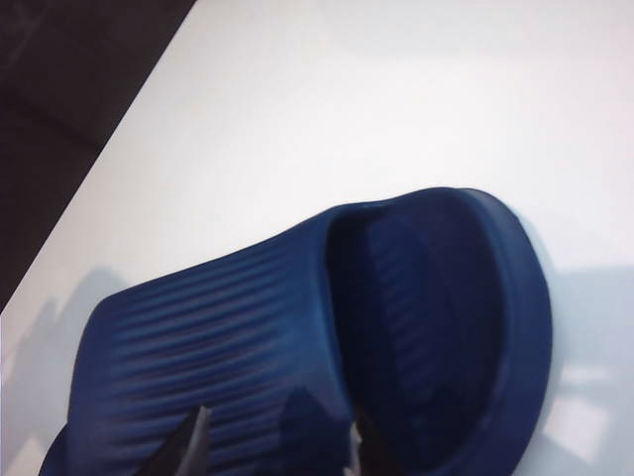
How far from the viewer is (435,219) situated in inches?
6.53

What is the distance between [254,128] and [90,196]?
31.9 cm

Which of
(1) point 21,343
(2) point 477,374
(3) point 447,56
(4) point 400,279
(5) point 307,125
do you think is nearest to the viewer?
(2) point 477,374

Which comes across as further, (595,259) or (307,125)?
(307,125)

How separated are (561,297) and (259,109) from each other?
0.270 meters

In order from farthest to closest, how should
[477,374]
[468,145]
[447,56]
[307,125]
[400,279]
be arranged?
[307,125], [447,56], [468,145], [400,279], [477,374]

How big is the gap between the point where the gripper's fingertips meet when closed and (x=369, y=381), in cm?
6.4

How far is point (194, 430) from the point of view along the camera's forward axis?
3.28 inches

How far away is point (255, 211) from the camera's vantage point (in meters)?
0.288

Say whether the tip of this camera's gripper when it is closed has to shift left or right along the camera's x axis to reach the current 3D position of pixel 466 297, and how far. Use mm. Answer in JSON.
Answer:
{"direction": "right", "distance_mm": 55}

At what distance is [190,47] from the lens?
1.808 feet

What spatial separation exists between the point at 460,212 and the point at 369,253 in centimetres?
3.7

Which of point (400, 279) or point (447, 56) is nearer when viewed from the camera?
point (400, 279)

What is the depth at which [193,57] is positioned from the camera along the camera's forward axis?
1.718 ft

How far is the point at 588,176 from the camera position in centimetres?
15.2

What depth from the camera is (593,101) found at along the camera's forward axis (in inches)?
6.40

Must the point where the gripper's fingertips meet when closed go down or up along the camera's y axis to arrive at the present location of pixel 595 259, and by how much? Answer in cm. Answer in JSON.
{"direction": "up", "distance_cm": 3.0}

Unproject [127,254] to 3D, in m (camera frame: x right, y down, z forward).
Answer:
(-0.172, 0.016, 0.398)

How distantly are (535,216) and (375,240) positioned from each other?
0.187 feet

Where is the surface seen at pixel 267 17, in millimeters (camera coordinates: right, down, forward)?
(-51, -205, 423)

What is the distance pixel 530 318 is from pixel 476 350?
0.018 metres

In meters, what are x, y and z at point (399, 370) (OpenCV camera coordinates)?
(0.025, 0.044, 0.148)

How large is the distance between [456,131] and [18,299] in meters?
0.590

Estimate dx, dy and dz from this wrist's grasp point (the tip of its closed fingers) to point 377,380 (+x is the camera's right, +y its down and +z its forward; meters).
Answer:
(0.028, 0.011, 0.056)

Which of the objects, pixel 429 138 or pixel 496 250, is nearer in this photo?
pixel 496 250

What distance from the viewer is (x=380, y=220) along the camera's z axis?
0.594ft

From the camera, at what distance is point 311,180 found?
26.0 centimetres
